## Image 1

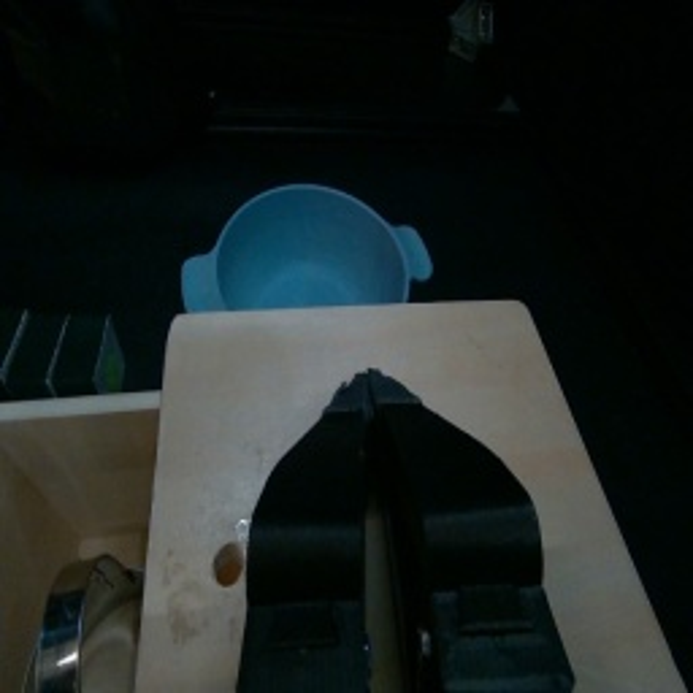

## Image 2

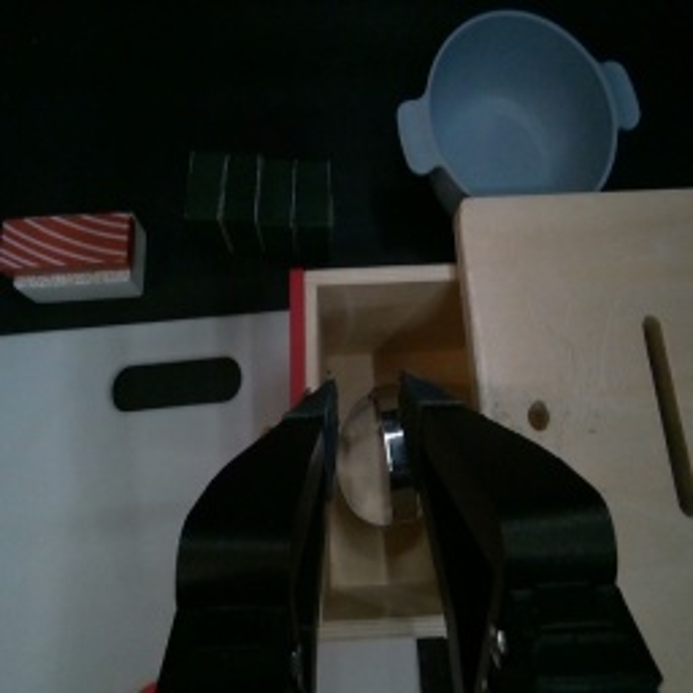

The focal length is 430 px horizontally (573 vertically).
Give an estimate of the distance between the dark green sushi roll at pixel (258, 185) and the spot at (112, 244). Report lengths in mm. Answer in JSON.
{"answer_mm": 102}
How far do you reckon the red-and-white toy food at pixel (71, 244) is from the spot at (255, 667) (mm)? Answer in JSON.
{"answer_mm": 283}
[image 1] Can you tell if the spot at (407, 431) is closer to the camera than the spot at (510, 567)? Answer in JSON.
{"answer": false}
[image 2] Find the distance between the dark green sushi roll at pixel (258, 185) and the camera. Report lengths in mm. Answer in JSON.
{"answer_mm": 279}
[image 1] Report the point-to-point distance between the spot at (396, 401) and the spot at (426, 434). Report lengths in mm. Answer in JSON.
{"answer_mm": 19}
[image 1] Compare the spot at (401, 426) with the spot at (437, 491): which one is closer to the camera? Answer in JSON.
{"answer": "spot at (437, 491)"}
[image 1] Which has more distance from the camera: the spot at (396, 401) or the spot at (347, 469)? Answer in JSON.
{"answer": "spot at (396, 401)"}
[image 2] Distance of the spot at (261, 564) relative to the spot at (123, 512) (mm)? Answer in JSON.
{"answer_mm": 236}
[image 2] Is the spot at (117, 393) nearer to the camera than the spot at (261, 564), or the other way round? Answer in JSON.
{"answer": "spot at (261, 564)"}
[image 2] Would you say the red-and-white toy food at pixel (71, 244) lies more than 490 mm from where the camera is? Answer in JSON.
{"answer": false}
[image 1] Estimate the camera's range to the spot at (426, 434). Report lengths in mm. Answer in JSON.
{"answer_mm": 98}
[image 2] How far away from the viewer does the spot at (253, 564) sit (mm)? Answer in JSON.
{"answer_mm": 70}
